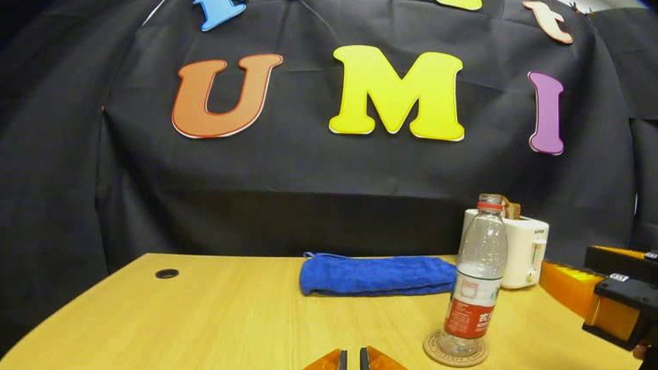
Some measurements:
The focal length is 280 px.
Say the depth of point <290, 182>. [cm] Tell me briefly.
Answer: In this image, the depth of point <290, 182> is roughly 65.1cm.
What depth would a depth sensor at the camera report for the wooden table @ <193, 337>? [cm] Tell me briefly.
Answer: The wooden table @ <193, 337> has a depth from the camera of 28.5cm.
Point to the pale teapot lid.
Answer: I can't find the pale teapot lid in this picture.
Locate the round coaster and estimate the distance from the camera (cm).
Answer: <441, 355>, 25.8cm
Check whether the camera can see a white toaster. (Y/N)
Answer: Y.
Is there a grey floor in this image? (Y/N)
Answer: N.
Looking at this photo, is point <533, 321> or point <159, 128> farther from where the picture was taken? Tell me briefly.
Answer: Between point <533, 321> and point <159, 128>, the more distant from the lens is point <159, 128>.
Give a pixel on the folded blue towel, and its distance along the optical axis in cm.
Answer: <376, 274>, 49.6cm
